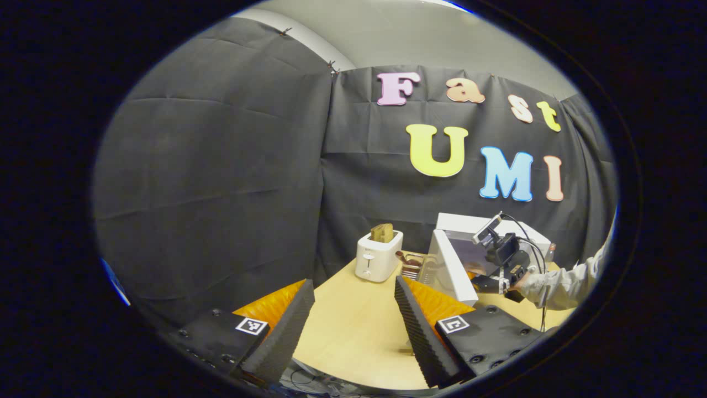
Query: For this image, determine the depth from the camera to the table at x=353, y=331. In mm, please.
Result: 348 millimeters
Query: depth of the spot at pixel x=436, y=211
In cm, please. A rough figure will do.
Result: 88 centimeters
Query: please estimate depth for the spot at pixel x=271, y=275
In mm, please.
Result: 742 millimeters
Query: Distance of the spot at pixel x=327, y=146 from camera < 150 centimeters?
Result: yes
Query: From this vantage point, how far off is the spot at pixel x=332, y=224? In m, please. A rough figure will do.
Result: 1.09 meters
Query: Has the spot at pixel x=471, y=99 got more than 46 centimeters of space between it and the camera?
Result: yes
